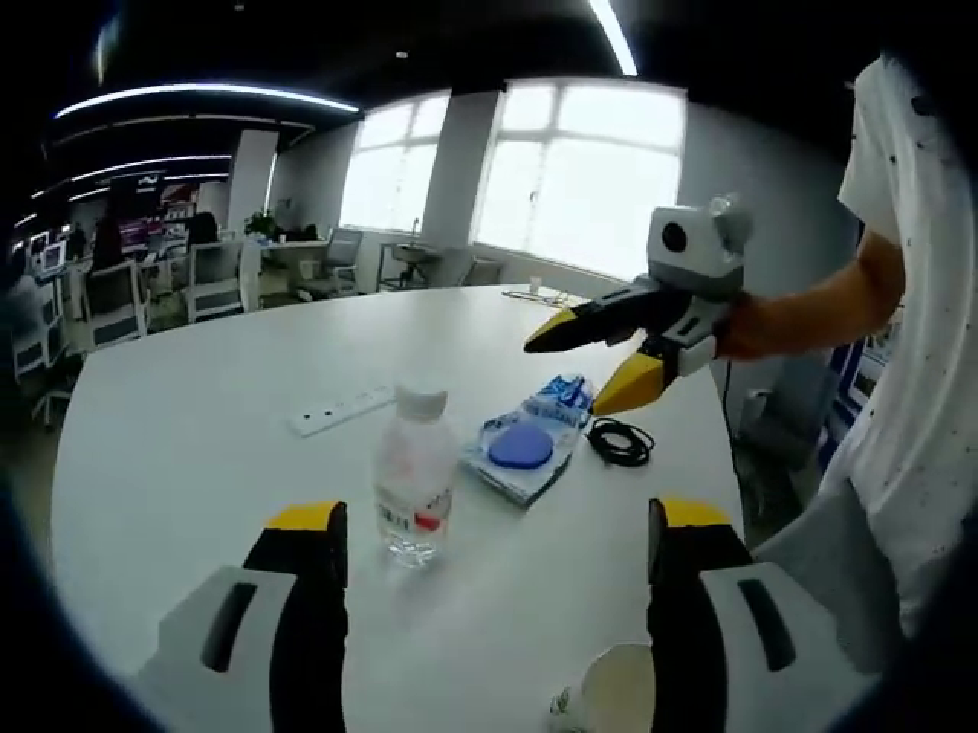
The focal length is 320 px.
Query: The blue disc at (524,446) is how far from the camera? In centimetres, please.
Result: Approximately 42.3 centimetres.
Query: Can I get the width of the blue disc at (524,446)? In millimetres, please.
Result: Approximately 87 millimetres.
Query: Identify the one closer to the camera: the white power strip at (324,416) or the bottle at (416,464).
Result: The bottle.
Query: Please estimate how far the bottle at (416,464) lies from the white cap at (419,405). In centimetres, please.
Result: Approximately 4.1 centimetres.
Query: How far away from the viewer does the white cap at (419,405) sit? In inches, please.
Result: Approximately 7.2 inches.
